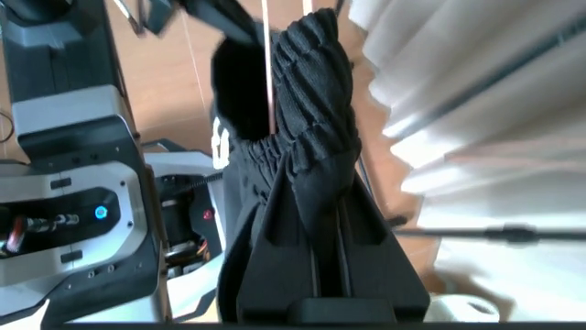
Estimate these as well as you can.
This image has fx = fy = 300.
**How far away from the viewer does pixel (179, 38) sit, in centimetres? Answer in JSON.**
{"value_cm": 125.6}

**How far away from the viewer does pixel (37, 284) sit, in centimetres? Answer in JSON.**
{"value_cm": 38.0}

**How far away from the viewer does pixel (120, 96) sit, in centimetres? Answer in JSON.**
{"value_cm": 44.9}

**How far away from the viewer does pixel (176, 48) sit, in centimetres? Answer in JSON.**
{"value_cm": 124.9}

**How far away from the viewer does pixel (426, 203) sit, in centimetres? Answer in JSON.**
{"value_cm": 120.7}

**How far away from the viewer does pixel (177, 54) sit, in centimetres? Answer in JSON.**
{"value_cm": 124.5}

